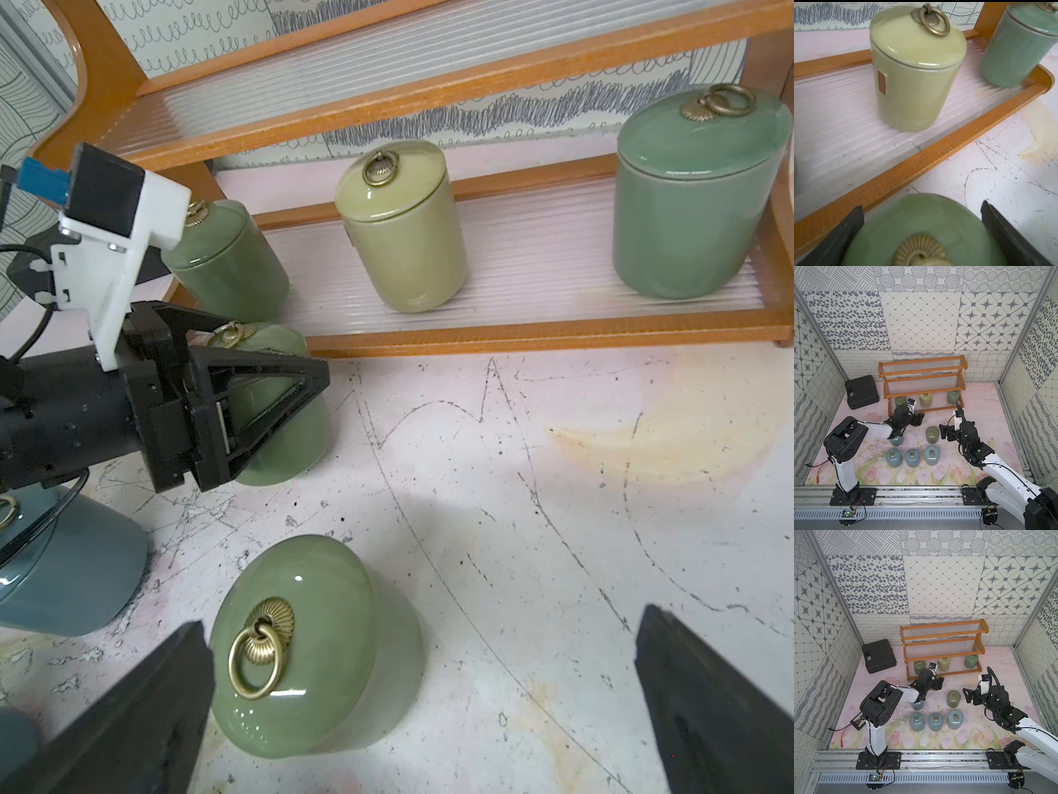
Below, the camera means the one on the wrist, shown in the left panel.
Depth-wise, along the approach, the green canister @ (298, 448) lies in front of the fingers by 17.6 centimetres.
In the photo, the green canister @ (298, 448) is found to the left of the gripper.
